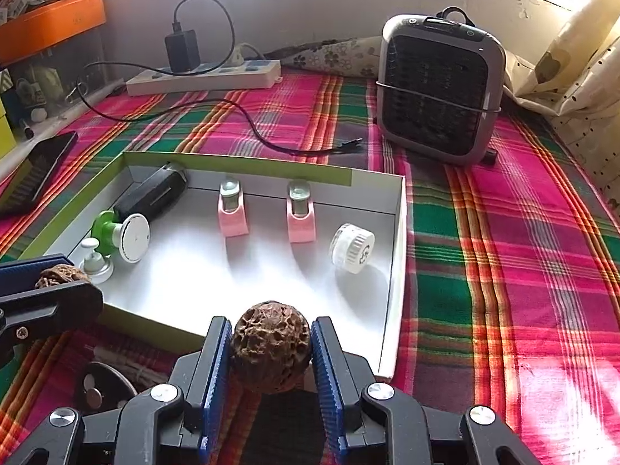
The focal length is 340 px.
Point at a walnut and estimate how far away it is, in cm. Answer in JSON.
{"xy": [271, 338], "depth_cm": 10.1}
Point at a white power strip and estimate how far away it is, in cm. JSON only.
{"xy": [259, 72], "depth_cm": 44.8}
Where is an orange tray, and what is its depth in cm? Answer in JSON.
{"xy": [34, 32], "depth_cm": 39.4}
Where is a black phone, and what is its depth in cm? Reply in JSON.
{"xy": [34, 175], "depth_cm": 33.5}
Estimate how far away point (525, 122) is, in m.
0.368
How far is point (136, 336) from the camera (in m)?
0.180
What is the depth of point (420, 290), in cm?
19.5
